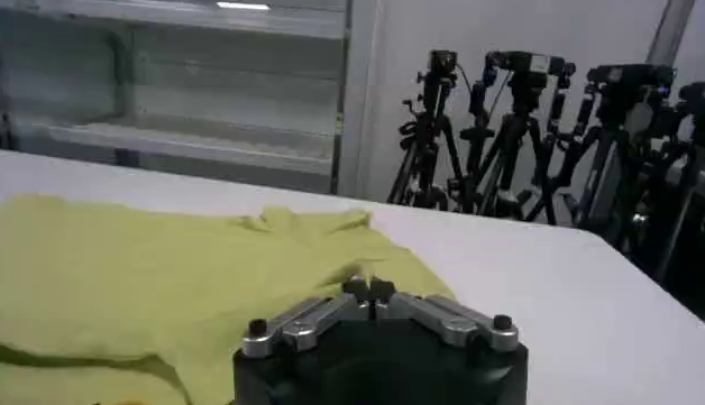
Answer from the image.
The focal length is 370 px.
The range from the camera to the shirt at (x=142, y=276) is 0.34 m.
Along the camera's viewing axis, the point at (x=177, y=104) is 1.47 m out.
Seen from the camera, the point at (x=139, y=106) lies at a depth of 1.49 m.
